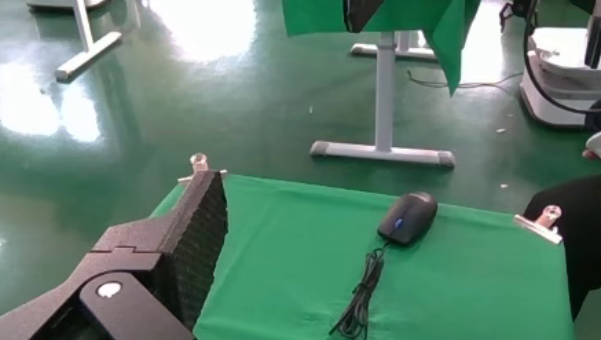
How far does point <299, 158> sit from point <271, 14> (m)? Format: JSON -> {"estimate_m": 1.70}
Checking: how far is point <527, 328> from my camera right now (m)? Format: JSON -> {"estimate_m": 0.71}
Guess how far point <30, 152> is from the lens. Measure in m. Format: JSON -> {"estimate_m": 2.64}
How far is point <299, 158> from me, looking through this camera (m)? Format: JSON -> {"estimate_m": 2.49}
